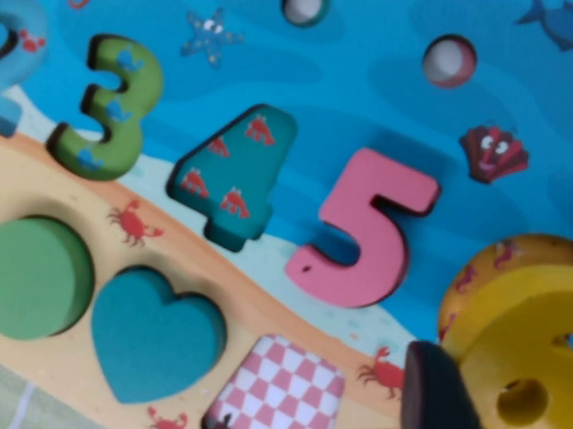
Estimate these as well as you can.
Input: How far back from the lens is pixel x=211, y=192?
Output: about 6.8 inches
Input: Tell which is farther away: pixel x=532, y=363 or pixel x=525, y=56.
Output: pixel x=525, y=56
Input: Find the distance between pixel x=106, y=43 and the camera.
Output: about 7.0 inches
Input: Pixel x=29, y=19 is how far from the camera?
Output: about 7.3 inches
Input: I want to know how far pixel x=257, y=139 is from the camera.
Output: about 6.7 inches
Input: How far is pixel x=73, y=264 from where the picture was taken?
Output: about 6.8 inches
